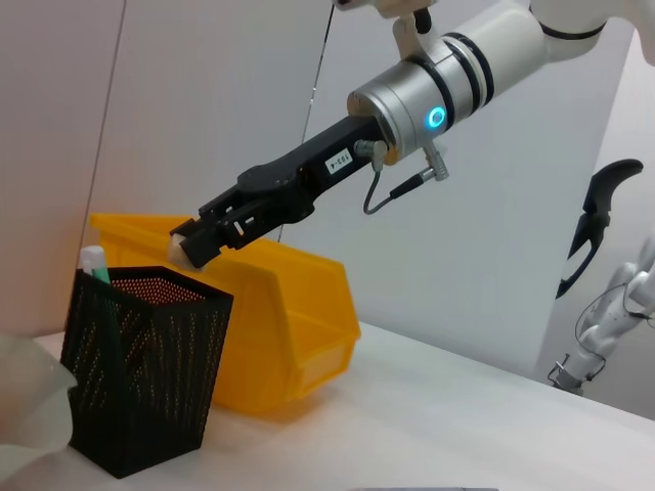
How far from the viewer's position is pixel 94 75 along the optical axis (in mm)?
539

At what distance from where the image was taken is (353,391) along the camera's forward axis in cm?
60.6

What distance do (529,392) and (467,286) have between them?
0.587 ft

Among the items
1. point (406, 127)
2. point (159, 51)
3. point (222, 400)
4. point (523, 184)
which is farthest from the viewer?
point (523, 184)

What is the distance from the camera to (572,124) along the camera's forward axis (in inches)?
32.33

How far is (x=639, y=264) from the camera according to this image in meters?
2.08

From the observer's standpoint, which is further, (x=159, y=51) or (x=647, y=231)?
(x=647, y=231)

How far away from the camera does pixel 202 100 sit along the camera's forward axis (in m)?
0.69

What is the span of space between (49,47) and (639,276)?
172.3cm

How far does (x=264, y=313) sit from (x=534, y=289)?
49.7 centimetres

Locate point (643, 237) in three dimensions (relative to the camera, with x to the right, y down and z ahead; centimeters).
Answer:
(119.6, -3.9, 234.0)

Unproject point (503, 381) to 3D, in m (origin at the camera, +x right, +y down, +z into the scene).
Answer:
(0.221, 0.162, 0.764)

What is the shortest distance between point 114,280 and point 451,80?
0.26m

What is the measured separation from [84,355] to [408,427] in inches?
11.54

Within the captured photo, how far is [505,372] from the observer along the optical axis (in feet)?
2.61

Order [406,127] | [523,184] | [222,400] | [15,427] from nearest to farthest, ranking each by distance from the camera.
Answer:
[15,427], [406,127], [222,400], [523,184]

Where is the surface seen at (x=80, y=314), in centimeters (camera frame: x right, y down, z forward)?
(-14.8, 4.1, 38.7)

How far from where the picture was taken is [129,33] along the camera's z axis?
56.3 cm

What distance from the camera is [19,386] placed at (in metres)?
0.38

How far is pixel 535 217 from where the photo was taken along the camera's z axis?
2.755 ft

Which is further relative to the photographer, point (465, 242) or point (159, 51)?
point (465, 242)

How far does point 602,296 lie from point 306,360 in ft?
5.53

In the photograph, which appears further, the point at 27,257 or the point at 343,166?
the point at 27,257
